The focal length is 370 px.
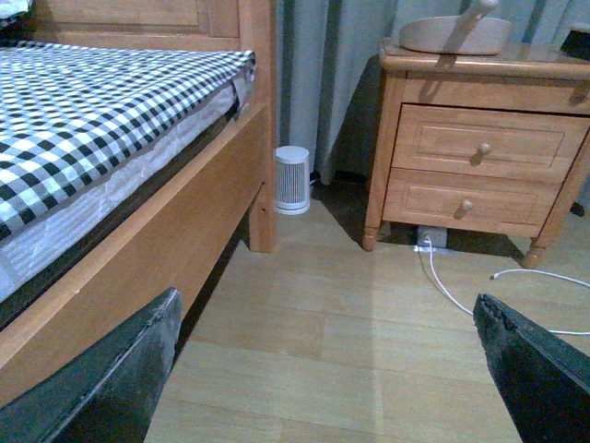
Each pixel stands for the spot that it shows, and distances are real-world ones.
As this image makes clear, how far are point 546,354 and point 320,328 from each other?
73.3 cm

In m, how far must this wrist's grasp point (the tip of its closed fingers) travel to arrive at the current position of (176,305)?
0.040

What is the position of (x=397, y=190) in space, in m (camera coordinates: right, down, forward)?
(0.253, -0.087, 0.899)

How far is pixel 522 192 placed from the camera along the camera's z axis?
842 mm

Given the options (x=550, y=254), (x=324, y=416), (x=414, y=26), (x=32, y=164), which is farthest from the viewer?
(x=550, y=254)

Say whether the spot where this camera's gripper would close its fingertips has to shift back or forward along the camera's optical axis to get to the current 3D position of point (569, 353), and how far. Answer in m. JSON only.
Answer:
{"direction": "back", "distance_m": 0.027}

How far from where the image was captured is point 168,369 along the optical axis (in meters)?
0.094

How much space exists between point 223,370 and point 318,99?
781 mm

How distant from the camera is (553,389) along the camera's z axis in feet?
0.240

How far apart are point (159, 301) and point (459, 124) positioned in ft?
2.777

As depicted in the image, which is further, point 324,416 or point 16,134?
point 324,416

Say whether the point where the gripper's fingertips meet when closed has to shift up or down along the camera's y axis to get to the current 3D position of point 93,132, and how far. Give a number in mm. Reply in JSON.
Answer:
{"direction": "up", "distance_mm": 100}

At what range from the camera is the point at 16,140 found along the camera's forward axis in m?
0.270

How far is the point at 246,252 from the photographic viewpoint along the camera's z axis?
1008mm

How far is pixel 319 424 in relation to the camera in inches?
23.69

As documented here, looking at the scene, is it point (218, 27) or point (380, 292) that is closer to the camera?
point (218, 27)

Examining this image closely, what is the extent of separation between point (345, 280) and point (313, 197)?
431 mm

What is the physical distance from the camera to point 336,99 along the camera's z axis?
1087 millimetres

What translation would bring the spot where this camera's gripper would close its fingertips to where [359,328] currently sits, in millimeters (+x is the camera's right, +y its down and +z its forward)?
(129, 196, 682)

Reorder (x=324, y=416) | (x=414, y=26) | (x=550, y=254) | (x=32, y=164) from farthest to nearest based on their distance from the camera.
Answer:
(x=550, y=254)
(x=414, y=26)
(x=324, y=416)
(x=32, y=164)

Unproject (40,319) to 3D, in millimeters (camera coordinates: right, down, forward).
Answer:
(-168, 62, 241)

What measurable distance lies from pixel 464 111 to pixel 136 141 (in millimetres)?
695

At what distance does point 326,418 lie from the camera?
61.1cm

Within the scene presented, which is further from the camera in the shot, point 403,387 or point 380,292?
point 380,292

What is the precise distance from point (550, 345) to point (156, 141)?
1.272 feet

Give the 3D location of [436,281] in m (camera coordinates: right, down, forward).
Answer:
(0.350, 0.135, 0.904)

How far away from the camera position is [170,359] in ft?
0.311
